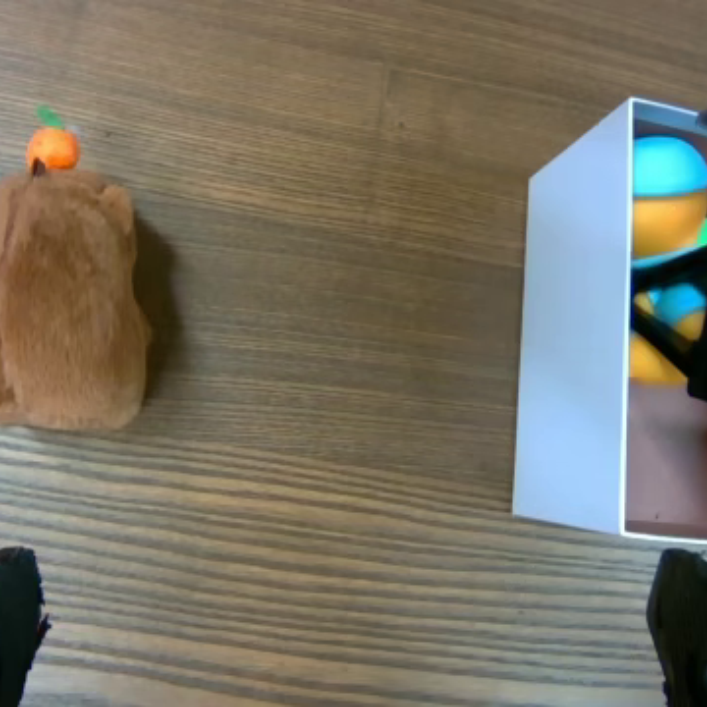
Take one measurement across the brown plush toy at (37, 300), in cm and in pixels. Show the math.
Real size ~ 10.0 cm
Edge pixels: (28, 422), (48, 171)
Size in the image = sqrt((48 - 28)**2 + (422 - 171)**2) = 252 px
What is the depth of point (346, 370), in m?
0.33
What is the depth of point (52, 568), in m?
0.28
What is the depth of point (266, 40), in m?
0.35
